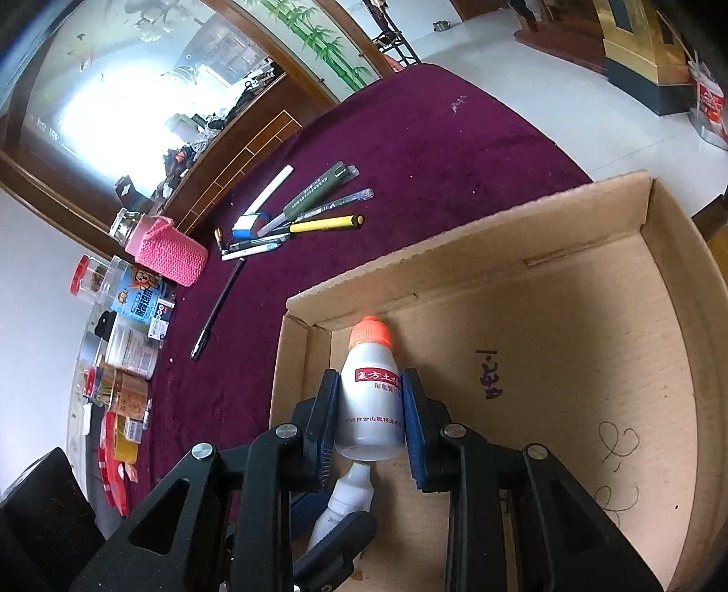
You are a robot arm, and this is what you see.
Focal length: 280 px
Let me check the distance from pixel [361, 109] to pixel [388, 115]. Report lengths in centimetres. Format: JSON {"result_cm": 8.2}
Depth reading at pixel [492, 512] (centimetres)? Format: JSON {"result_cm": 4.7}
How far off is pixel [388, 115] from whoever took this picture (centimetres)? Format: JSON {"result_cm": 27.3}
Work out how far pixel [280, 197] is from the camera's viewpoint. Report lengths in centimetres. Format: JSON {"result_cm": 33.1}
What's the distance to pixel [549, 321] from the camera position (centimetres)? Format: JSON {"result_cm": 10.4}
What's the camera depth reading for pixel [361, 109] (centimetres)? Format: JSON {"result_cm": 32.5}
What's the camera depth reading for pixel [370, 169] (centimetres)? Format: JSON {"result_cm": 24.3}
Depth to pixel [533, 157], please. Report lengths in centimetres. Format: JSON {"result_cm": 14.8}
